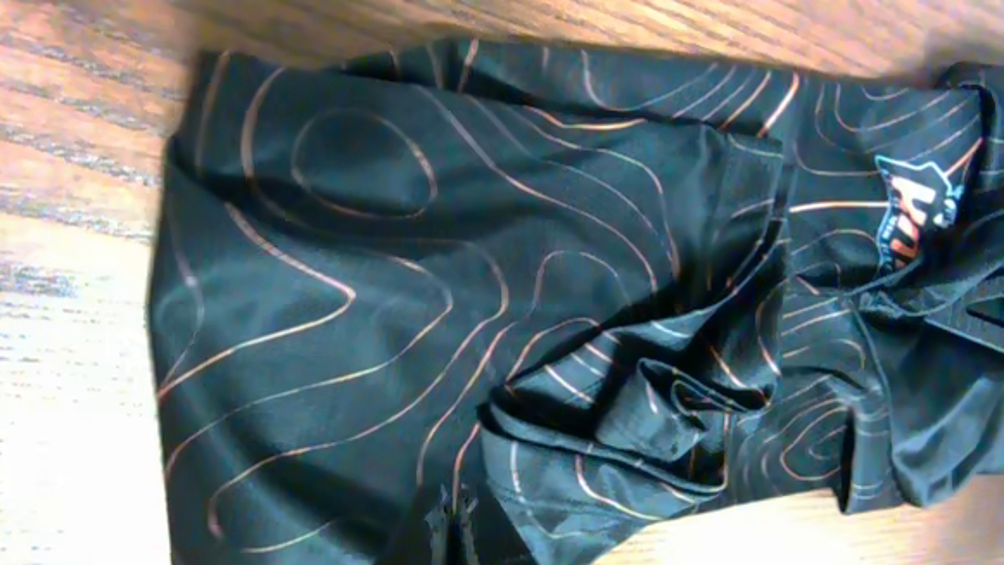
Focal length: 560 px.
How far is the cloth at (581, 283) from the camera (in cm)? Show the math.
Actual size ≈ 20.0 cm
Endpoints: (567, 47), (598, 556)
Apparent size = sqrt((598 - 567)^2 + (556 - 47)^2) = 510 px
Depth = focal length * actual size / apparent size = 560 * 20.0 / 510 = 22.0 cm
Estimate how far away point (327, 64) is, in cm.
15.6
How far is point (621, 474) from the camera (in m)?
0.219
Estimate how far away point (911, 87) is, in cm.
23.9
